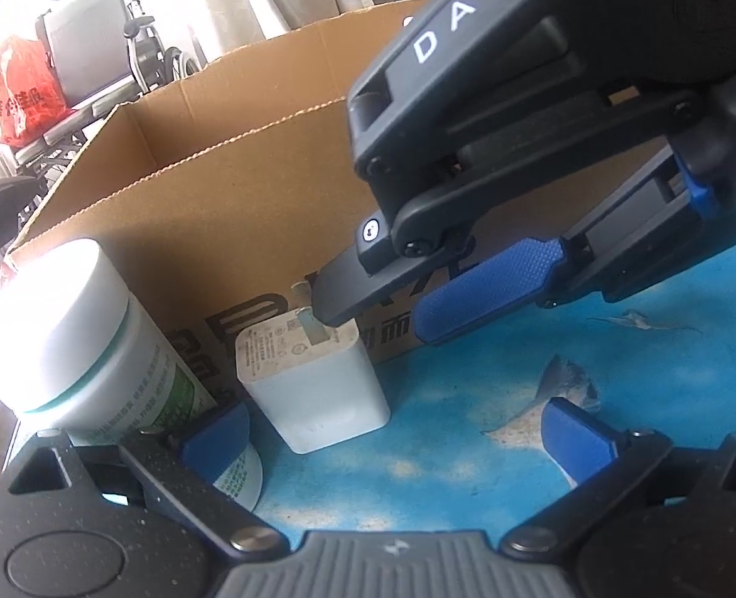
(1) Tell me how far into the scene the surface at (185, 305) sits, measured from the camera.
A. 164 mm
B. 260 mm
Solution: A. 164 mm
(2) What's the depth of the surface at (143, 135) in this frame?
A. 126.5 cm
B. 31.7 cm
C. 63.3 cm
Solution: B. 31.7 cm
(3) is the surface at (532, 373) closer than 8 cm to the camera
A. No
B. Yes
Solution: A. No
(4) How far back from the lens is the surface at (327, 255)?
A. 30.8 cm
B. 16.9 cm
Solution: B. 16.9 cm
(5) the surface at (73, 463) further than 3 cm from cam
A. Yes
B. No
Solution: A. Yes
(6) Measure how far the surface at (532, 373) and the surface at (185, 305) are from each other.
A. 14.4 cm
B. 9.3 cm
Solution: A. 14.4 cm
